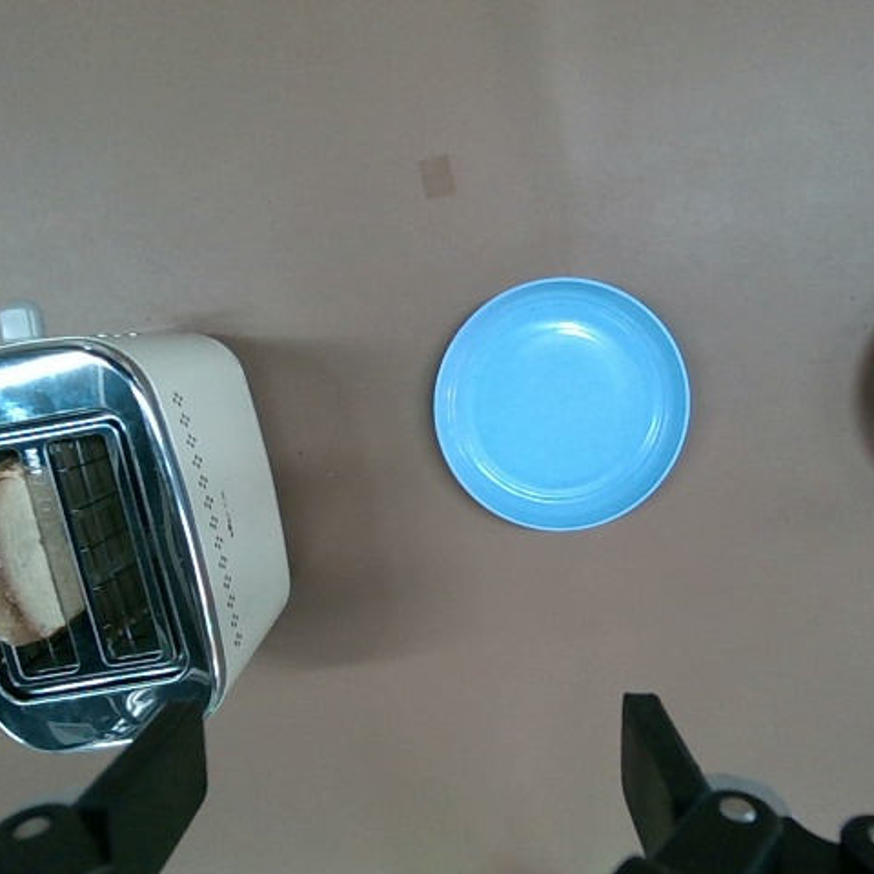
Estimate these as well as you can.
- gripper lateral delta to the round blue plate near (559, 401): right 87 millimetres
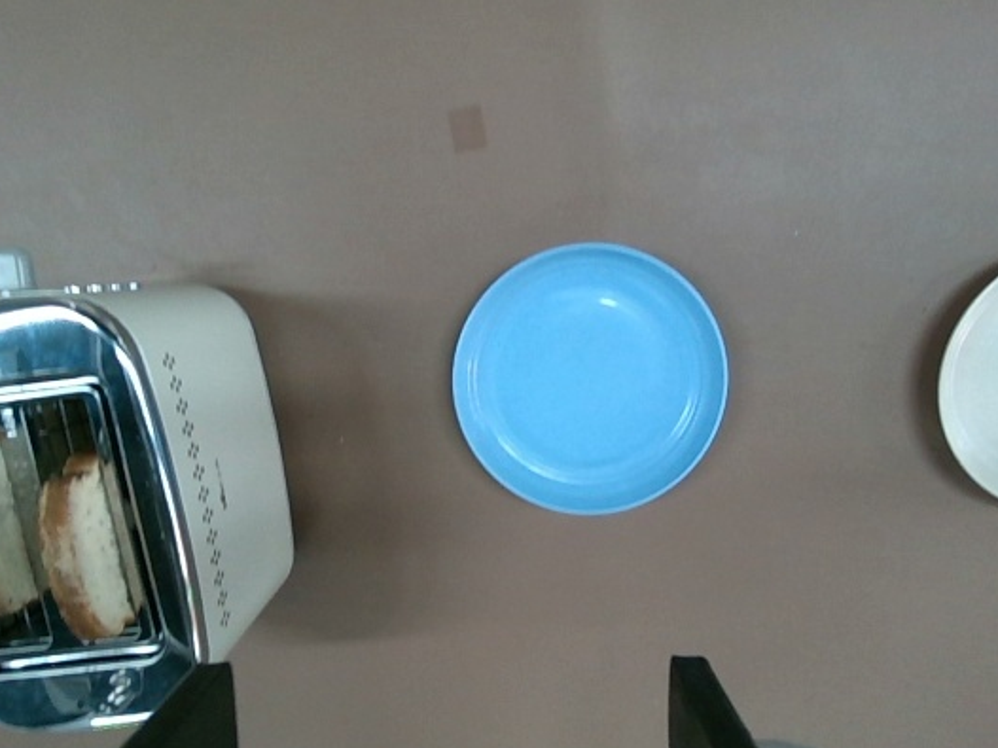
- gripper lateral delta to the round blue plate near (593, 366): right 76 millimetres
